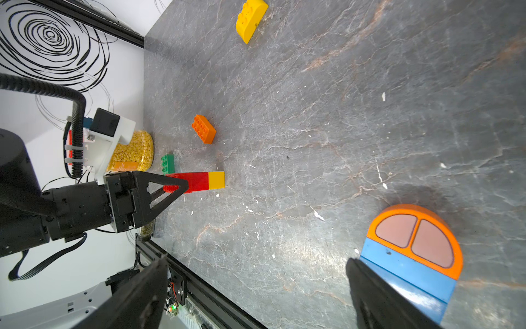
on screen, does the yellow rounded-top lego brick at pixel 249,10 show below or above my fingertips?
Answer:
above
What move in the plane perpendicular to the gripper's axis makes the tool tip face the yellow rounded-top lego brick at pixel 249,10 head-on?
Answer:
1.7 cm left, 16.4 cm up
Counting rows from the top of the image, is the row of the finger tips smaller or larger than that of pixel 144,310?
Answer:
smaller
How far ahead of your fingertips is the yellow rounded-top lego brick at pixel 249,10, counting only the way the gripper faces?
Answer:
31.7 cm
